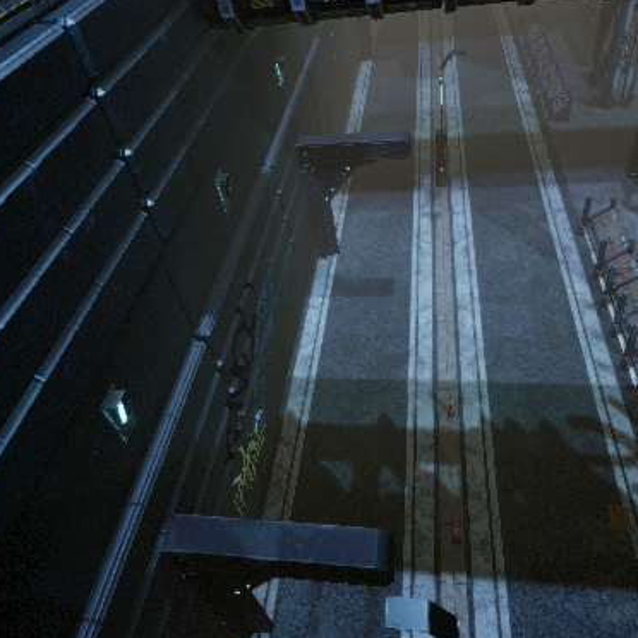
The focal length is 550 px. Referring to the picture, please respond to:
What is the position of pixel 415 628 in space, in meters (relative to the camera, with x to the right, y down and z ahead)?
(1.22, 3.75, 7.38)

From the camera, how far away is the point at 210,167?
11.1 meters

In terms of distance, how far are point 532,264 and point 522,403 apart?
18.4 ft

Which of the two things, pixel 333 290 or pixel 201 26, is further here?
pixel 333 290

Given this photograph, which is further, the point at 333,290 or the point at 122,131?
the point at 333,290

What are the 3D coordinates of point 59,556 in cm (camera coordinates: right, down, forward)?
(-314, 280, 726)

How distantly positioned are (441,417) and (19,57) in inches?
513

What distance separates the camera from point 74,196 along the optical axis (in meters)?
6.72

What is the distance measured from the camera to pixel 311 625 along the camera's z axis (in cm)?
1292

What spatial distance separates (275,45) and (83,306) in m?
11.5

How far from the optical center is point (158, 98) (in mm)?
8874

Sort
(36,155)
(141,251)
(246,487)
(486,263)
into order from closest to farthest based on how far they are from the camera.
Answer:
(36,155)
(141,251)
(246,487)
(486,263)

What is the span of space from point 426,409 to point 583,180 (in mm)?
12379

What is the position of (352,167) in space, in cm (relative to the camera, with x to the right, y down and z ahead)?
(111, -508, 1754)

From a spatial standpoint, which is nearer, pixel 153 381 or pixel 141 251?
pixel 141 251

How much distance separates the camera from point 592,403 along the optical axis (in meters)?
15.1

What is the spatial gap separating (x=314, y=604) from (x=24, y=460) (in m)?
8.91

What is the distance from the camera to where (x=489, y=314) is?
17.6m

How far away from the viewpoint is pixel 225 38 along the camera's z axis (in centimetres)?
1111

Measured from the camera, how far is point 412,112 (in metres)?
27.0

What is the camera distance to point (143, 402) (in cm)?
899

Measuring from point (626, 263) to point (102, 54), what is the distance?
648 inches

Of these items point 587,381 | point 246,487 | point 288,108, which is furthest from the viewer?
point 288,108
